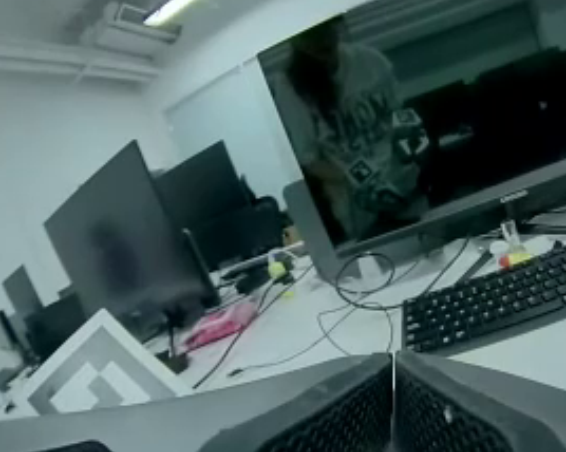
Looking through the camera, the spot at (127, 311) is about 0.912 m away.
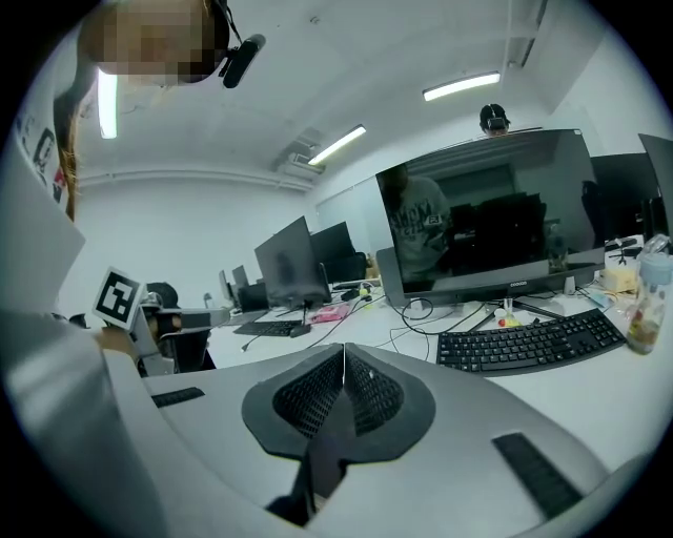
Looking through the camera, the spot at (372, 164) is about 2.732 m away.
